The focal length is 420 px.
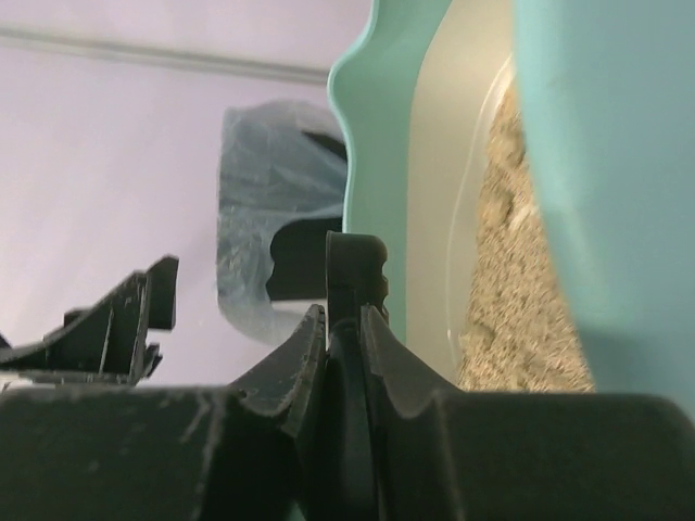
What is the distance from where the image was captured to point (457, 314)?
0.407 meters

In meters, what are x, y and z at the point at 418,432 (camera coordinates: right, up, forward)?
(0.007, -0.018, 0.044)

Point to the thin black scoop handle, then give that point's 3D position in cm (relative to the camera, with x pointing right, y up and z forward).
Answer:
(353, 266), at (0.2, -0.1, 17.8)

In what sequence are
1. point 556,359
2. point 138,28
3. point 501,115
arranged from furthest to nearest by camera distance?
point 138,28 → point 501,115 → point 556,359

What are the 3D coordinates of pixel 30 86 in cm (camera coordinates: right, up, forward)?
(-60.6, 33.8, 79.7)

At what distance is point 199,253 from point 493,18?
691mm

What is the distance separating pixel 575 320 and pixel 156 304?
38.9 cm

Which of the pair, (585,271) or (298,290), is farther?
(298,290)

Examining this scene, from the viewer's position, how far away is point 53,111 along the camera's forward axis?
0.804m

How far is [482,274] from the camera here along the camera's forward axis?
0.400 metres

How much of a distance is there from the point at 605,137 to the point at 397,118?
1.035ft

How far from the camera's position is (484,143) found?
16.55 inches

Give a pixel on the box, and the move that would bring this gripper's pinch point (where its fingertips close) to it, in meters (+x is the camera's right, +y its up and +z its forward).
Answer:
(381, 140), offset (0.032, 0.133, 0.246)

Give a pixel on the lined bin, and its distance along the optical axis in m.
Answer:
(261, 185), 0.395 m

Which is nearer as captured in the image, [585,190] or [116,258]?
[585,190]

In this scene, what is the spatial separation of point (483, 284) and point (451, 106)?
17.6cm

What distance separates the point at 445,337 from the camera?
0.405 m

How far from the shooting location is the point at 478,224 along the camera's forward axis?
1.364 ft

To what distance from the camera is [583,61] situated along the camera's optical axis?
110 mm

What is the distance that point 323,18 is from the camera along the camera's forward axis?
71.8 cm
